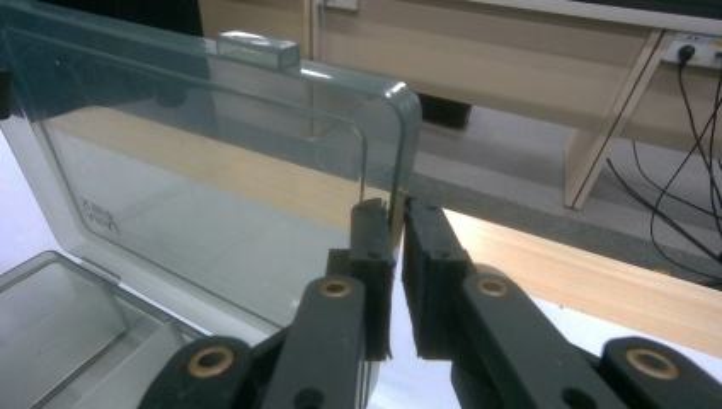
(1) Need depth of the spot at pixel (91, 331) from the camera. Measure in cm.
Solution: 19.3 cm
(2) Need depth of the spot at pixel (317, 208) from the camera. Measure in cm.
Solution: 14.4 cm
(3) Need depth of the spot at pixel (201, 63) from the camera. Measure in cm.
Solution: 12.5 cm
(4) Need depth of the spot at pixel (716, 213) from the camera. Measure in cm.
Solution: 146.6 cm
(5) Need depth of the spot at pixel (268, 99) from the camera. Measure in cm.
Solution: 11.8 cm
